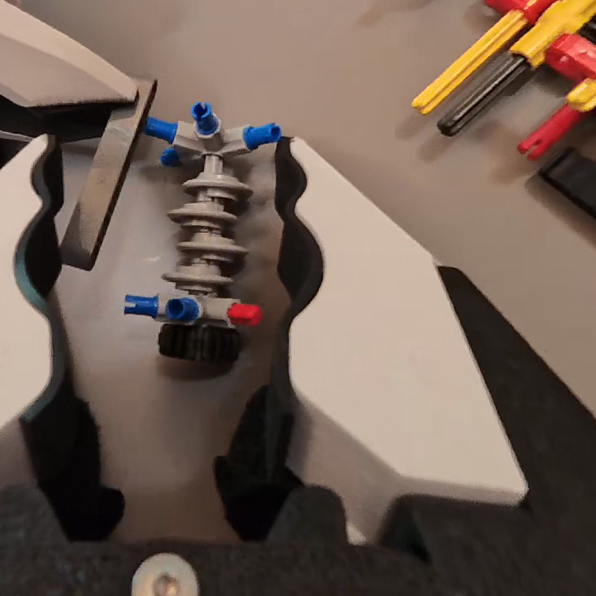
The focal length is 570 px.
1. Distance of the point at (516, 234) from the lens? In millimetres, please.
145
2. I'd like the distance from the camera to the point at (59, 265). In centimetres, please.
10.6
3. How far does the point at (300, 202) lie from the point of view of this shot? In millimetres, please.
107
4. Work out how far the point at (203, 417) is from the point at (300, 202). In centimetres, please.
7.5
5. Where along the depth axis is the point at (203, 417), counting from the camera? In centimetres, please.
15.7
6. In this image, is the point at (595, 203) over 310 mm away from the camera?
nope
